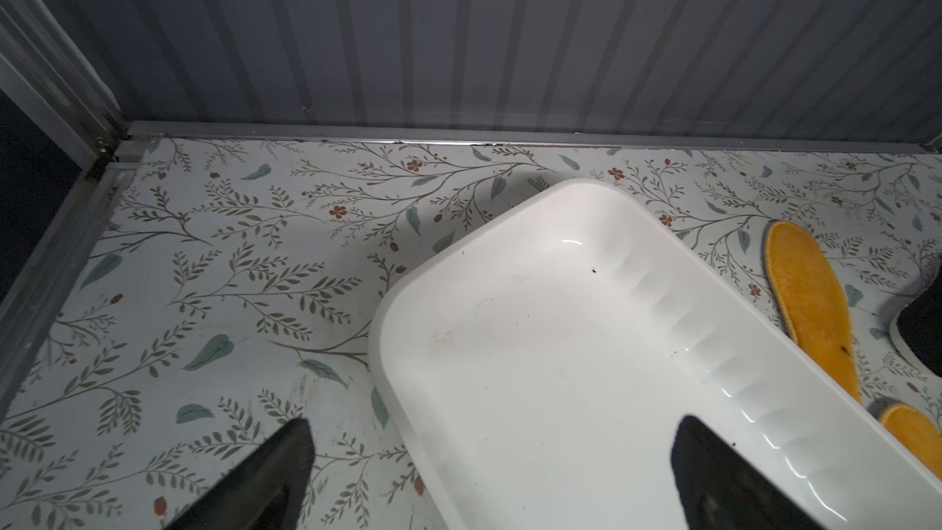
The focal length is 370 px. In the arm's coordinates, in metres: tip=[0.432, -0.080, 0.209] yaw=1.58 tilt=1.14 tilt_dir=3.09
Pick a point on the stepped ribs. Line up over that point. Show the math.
Stepped ribs: pixel (697, 349)
Spot straight below the gripper: (453, 496)
Gap right in the image: about 0.201 m
Gap up in the image: about 0.097 m
Image right, in the arm's axes = (cos(yaw), sin(yaw)) = (cos(1.58), sin(1.58)) = (-0.009, 1.000)
Image up, in the arm's axes = (-sin(yaw), cos(yaw)) = (-1.000, -0.009)
Move = gap right * image right + gap up * image up = 0.201 * (-0.009, 1.000) + 0.097 * (-1.000, -0.009) = (-0.099, 0.200) m
Goal = tip + move = (0.432, -0.080) + (-0.099, 0.200) = (0.333, 0.120) m
Length of the move = sqrt((-0.099)^2 + 0.200^2) = 0.223 m
Already lined up (within 0.02 m)? 0.223 >= 0.02, so no
